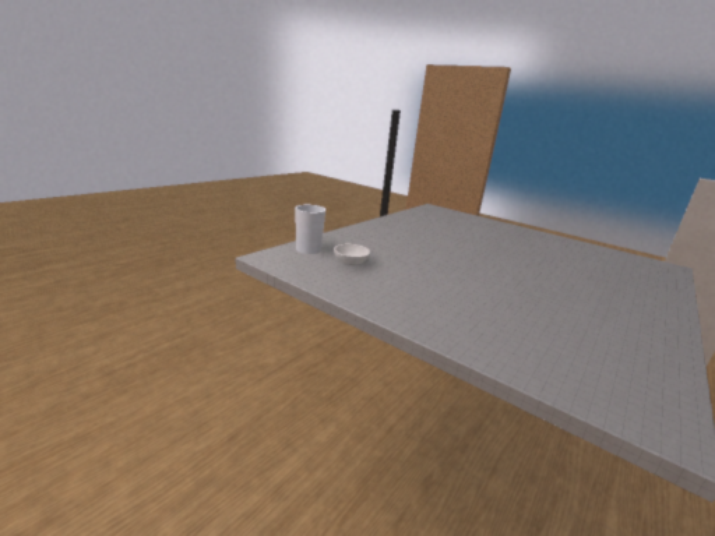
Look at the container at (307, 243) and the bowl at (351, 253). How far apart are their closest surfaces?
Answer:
4.7 cm.
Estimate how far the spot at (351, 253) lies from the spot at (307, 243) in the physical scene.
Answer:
10.8 cm.
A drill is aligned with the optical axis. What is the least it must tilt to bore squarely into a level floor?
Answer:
67°.
